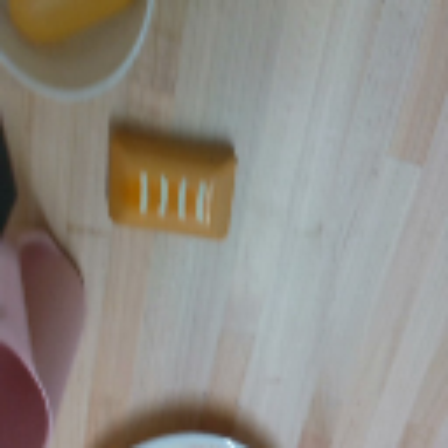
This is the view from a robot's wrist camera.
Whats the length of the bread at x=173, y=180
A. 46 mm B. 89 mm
B
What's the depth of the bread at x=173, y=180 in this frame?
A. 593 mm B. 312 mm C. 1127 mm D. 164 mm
B
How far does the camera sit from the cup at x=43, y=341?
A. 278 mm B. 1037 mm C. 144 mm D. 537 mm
A
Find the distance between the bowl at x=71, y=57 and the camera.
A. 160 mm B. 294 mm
B
